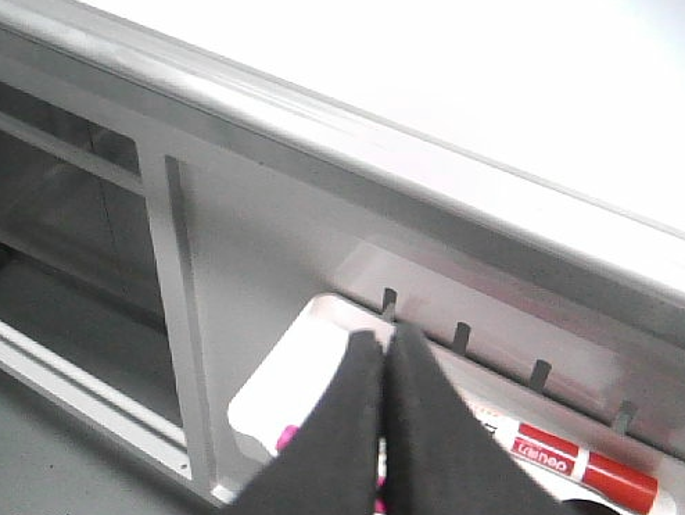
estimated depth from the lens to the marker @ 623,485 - 29.6 cm
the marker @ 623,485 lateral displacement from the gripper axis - Right 10.1 cm
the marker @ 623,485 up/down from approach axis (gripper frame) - Down 15.1 cm
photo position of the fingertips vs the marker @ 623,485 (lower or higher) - Higher
